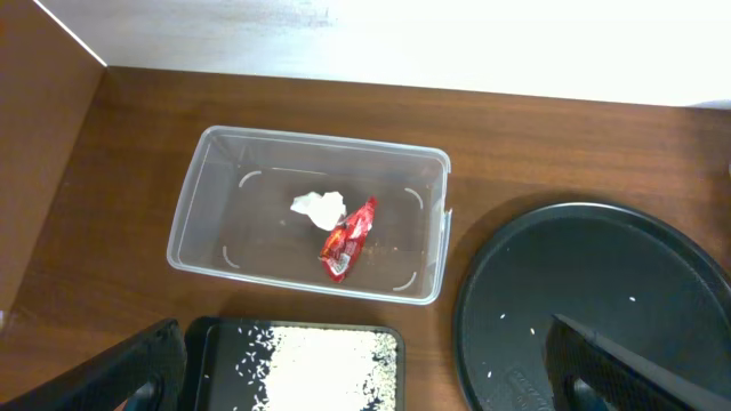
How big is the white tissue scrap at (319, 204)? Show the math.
Real size ≈ 5.9 cm
Endpoints: (305, 195), (342, 219)
Size in the image = √((342 − 305)² + (219 − 195)²) = 44 px
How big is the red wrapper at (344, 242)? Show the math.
Real size ≈ 9.9 cm
Endpoints: (329, 274), (363, 206)
Size in the image = √((363 − 329)² + (274 − 206)²) = 76 px
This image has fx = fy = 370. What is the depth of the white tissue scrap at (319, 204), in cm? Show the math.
Depth = focal length × real size ÷ size in the image = 370 × 5.9 ÷ 44 = 49.6 cm
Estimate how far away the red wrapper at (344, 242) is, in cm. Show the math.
Depth = focal length × real size ÷ size in the image = 370 × 9.9 ÷ 76 = 48.2 cm
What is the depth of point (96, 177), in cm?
57.5
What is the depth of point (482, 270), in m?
0.495
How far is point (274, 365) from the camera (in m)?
0.473
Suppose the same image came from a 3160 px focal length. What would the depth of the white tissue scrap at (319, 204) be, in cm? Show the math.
Depth = focal length × real size ÷ size in the image = 3160 × 5.9 ÷ 44 = 423.7 cm
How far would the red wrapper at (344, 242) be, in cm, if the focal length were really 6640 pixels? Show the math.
Depth = focal length × real size ÷ size in the image = 6640 × 9.9 ÷ 76 = 864.9 cm
